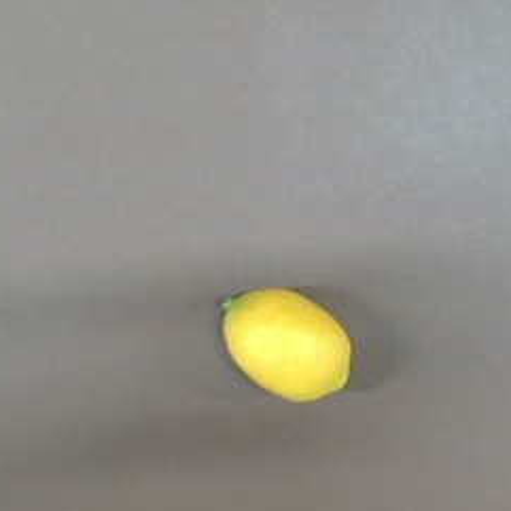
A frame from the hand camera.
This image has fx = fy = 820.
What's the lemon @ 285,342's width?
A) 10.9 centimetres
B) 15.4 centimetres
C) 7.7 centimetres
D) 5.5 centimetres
C
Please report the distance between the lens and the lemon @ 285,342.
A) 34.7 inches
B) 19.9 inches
B
